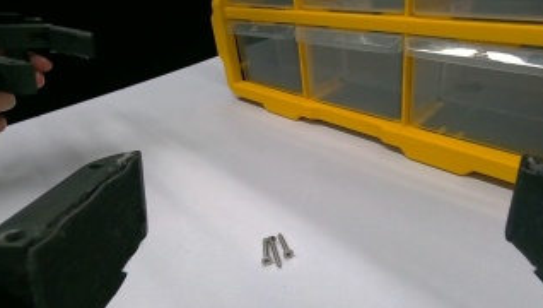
Operator: From where this photo was taken, how far away is the spot at <443, 279> (meters)? Tell me briefly.
Robot: 0.213 meters, roughly.
Operator: Give the 3D distance separating the spot at <142, 269> and the spot at <134, 223>. Report lengths in meters. Tell me briefly.
Robot: Straight line: 0.192 meters.
Operator: Not the pixel distance, the real one: how far is the spot at <443, 279> from the spot at <86, 144> (meters)? Tell me briefly.
Robot: About 0.407 meters, straight-line.
Operator: Estimate the camera's range to the spot at <86, 144>. Report lengths in meters. Tell me briefly.
Robot: About 0.452 meters from the camera.
Operator: distance from camera to the spot at <120, 98> (meters)? Tell me briefly.
Robot: 0.587 meters or so.
